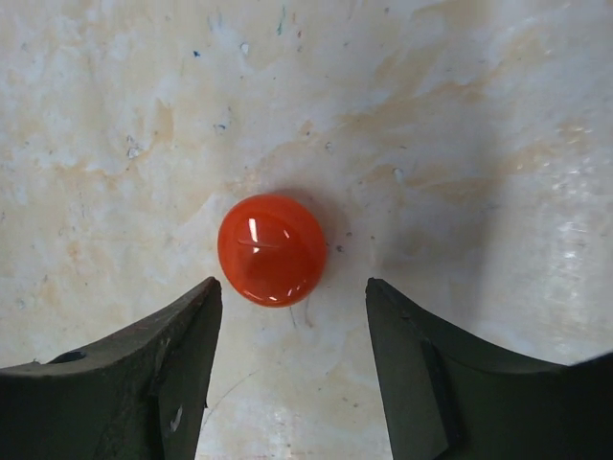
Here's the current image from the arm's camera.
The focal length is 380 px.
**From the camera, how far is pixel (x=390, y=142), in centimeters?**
Approx. 14.4 cm

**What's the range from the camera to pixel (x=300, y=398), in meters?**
Approx. 0.188 m

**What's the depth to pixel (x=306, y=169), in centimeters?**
Approx. 16.0 cm

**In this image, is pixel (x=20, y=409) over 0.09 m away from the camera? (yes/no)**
No

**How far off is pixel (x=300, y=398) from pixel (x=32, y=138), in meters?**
Approx. 0.221 m

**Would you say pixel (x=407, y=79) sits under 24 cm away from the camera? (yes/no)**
Yes

